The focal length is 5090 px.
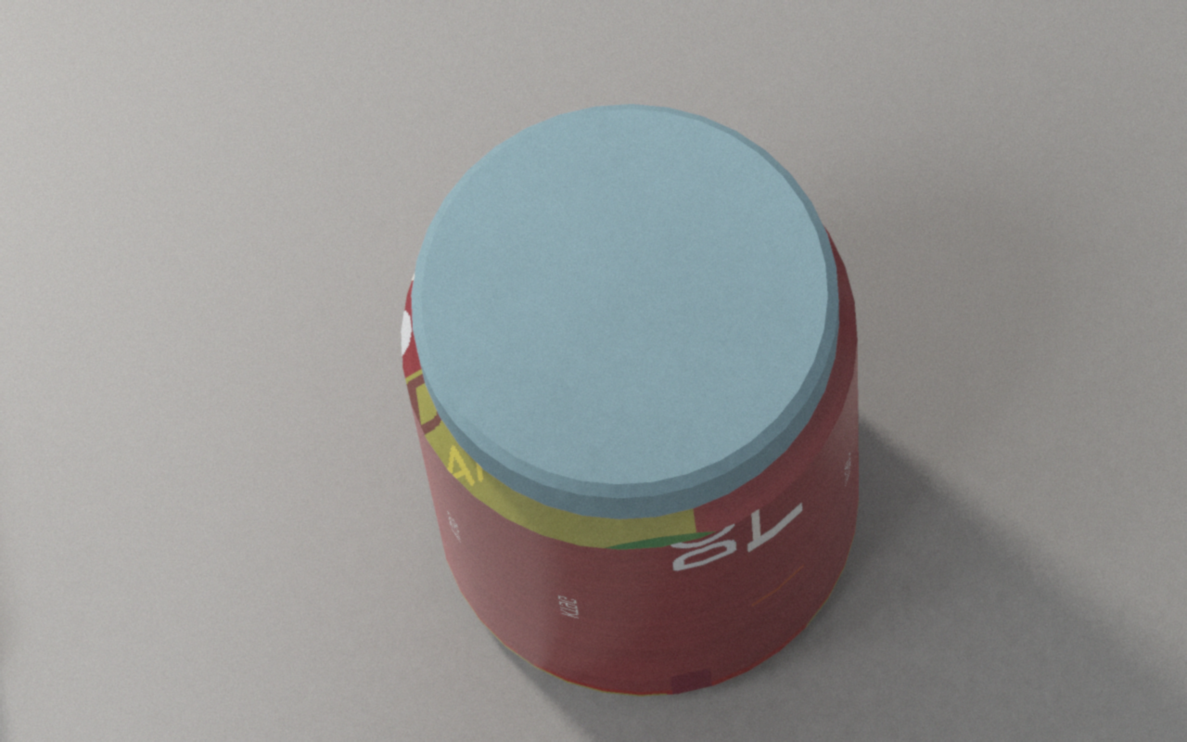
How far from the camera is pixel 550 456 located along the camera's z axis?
935 mm

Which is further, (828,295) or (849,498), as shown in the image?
(849,498)

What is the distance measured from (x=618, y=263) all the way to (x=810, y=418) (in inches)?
1.83

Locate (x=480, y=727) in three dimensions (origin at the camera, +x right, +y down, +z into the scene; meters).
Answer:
(-0.023, 0.073, 1.035)

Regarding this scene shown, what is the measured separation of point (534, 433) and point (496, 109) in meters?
0.164

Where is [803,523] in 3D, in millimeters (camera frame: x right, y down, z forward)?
(40, 29, 978)

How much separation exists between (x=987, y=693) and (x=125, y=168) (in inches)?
8.54

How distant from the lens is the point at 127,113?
1091mm

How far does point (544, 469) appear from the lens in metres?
0.934

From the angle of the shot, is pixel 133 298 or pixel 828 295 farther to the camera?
pixel 133 298

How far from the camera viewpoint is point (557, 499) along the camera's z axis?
94.0cm

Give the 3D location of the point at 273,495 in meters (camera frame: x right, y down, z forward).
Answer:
(-0.067, 0.026, 1.056)

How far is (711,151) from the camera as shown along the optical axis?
37.66 inches

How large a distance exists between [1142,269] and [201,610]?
0.209 m

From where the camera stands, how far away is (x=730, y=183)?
95.4 cm

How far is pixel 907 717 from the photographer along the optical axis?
103.1 centimetres

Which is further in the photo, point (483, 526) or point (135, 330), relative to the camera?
point (135, 330)

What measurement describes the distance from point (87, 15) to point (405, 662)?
0.165m

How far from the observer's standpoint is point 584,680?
1.026m

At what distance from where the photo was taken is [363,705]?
1.038 meters

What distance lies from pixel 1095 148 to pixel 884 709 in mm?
132
